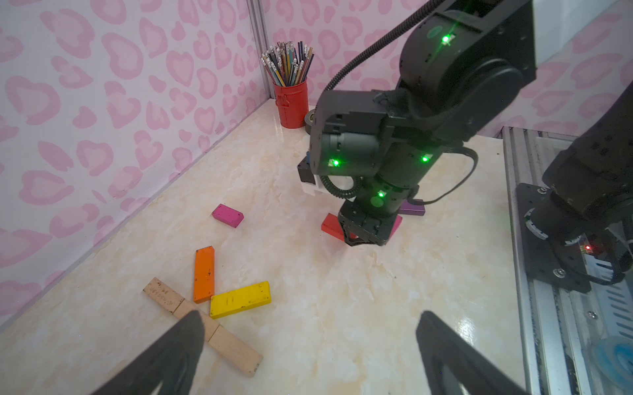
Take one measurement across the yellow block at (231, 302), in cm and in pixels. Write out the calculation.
Actual span ~ 9.2 cm
Endpoints: (210, 308), (269, 292)
Apparent span = sqrt((269 - 210)**2 + (308 - 292)**2) = 61 px
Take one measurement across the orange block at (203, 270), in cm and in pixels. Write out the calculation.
Actual span ~ 8.7 cm
Endpoints: (203, 301), (204, 248)
Apparent span = sqrt((204 - 203)**2 + (301 - 248)**2) = 53 px
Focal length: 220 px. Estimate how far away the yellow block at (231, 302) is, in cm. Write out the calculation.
Distance from the camera = focal length * actual span / apparent span = 220 * 9.2 / 61 = 33.2 cm
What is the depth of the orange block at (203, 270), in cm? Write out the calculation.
Distance from the camera = focal length * actual span / apparent span = 220 * 8.7 / 53 = 36.1 cm
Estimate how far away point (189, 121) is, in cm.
58.4
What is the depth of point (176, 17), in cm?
49.5
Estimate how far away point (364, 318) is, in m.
0.32
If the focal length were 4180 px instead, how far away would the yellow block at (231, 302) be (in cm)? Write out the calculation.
Distance from the camera = focal length * actual span / apparent span = 4180 * 9.2 / 61 = 630.4 cm
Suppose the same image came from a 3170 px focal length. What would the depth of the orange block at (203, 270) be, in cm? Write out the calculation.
Distance from the camera = focal length * actual span / apparent span = 3170 * 8.7 / 53 = 520.4 cm
